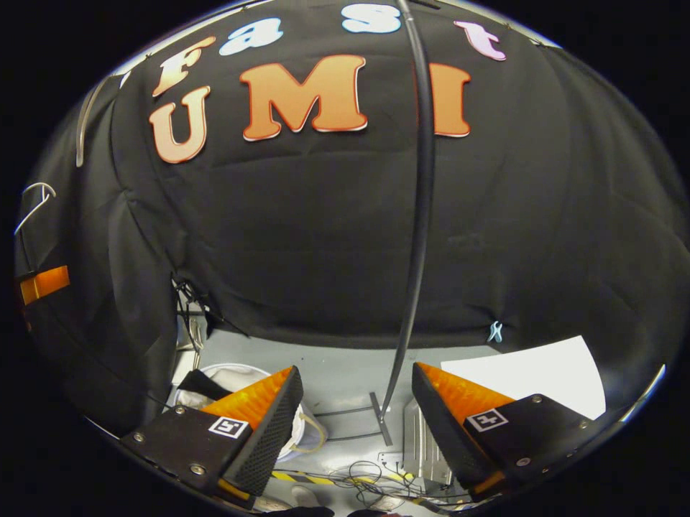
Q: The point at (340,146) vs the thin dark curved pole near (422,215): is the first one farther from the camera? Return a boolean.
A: true
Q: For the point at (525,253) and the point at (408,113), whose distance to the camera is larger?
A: The point at (525,253) is the farther one.
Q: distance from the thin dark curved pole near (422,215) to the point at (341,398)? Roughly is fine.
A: Close to 1200 millimeters.
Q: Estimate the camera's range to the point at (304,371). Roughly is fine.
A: Its depth is about 1185 millimeters.
